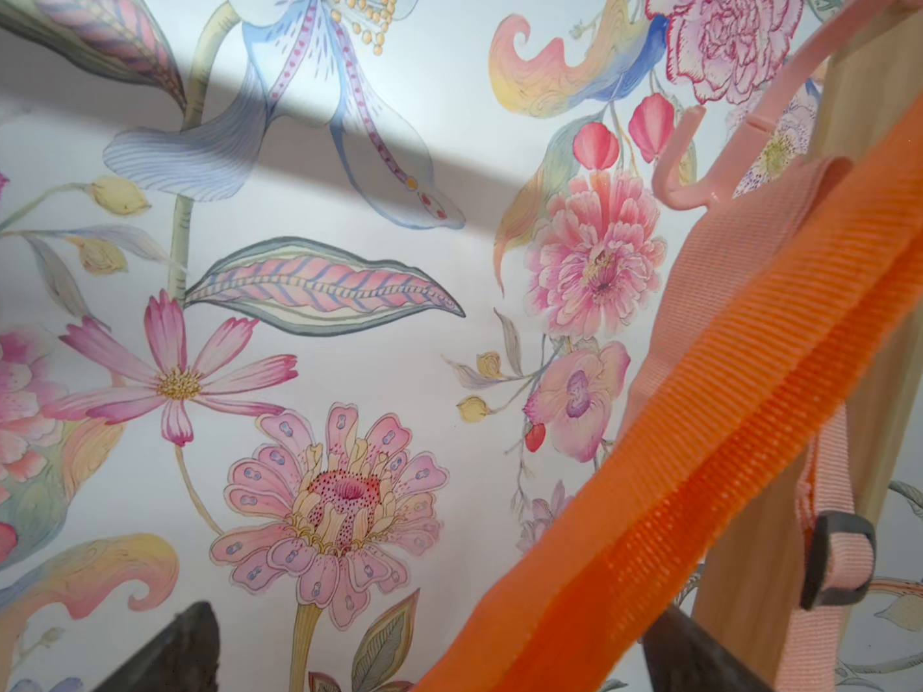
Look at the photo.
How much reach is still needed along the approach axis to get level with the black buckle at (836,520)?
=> The black buckle at (836,520) lies ahead of the gripper tips, along the gripper axis, by 35 mm.
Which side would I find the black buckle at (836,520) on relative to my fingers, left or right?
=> To line up with the black buckle at (836,520), the gripper must shift right.
